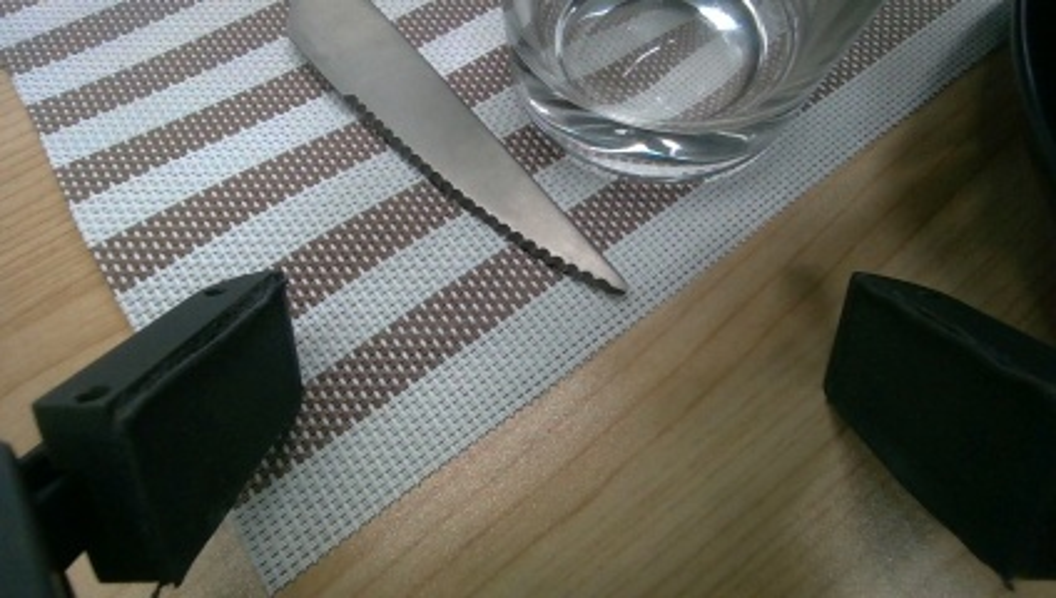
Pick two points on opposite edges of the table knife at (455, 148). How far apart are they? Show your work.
Real span ≈ 1.7 cm
Edges: (426, 176), (483, 124)
Span in pixels = √((483 − 426)² + (176 − 124)²) = 77 px
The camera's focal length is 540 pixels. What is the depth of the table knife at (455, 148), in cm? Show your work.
Depth = focal length × real span ÷ span in pixels = 540 × 1.7 ÷ 77 = 11.9 cm
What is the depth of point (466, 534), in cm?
8.6
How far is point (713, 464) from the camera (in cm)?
9.1
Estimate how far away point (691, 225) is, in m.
0.11
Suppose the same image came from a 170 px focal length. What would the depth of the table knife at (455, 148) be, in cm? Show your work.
Depth = focal length × real span ÷ span in pixels = 170 × 1.7 ÷ 77 = 3.8 cm
